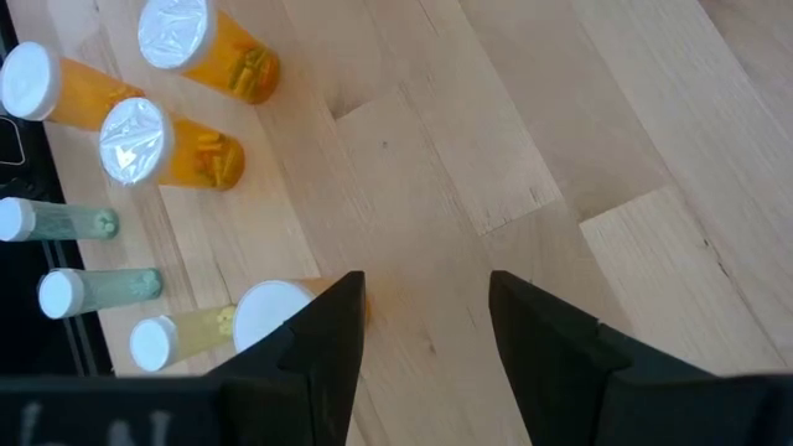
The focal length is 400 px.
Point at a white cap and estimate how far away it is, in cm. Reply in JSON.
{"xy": [31, 66], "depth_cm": 23.1}
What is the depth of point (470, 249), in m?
0.21
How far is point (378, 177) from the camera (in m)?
0.23
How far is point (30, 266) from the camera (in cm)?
31.4
